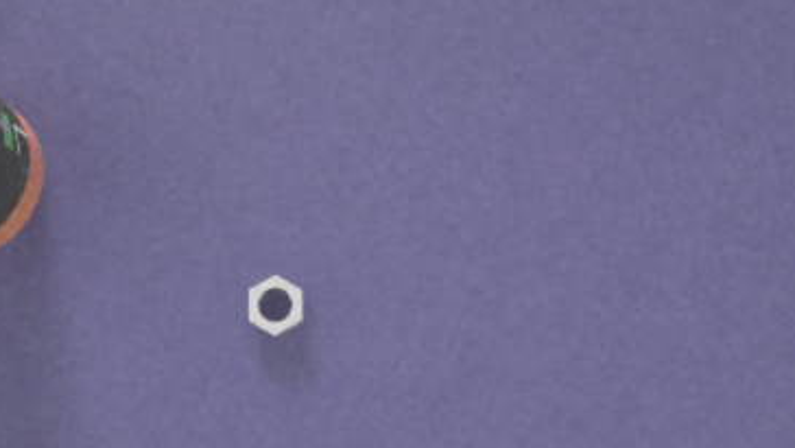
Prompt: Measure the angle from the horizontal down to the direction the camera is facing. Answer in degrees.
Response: 79 deg

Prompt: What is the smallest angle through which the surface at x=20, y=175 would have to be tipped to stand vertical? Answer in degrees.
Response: 0 deg

